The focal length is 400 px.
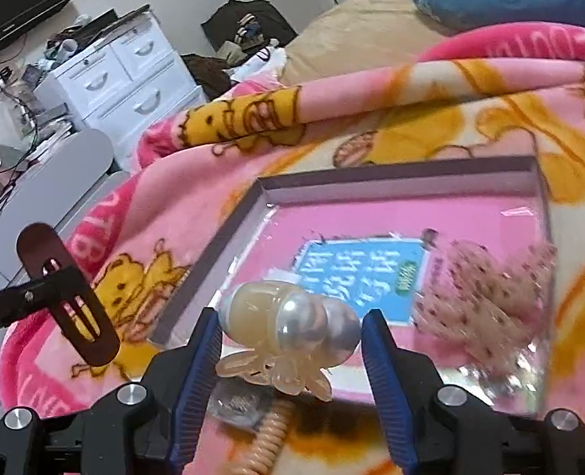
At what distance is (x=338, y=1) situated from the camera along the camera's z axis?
2.980 meters

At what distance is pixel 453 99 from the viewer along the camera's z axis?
445 millimetres

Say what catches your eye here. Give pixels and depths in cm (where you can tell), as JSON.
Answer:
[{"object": "coiled peach hair tie", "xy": [263, 454]}, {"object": "fuzzy pink hair accessory", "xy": [487, 294], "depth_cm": 23.6}]

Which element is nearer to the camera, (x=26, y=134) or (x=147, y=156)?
(x=147, y=156)

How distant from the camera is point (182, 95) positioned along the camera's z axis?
5.140ft

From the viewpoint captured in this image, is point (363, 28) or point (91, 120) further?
point (91, 120)

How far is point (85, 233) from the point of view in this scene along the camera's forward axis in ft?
1.699

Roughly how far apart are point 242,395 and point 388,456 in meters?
0.112

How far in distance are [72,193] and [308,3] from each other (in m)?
2.665

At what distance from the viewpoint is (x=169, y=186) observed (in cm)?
56.0

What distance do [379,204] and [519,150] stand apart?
0.531 feet

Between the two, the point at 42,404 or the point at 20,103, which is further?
the point at 20,103

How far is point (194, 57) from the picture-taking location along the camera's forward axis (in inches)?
69.45

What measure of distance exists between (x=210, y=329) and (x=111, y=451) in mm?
54

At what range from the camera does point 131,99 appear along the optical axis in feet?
4.574

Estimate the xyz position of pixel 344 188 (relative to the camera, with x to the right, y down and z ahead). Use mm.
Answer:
(54, -51, 407)

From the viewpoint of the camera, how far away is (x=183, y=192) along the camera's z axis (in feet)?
1.859

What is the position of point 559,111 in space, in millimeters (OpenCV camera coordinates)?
(300, -139, 352)
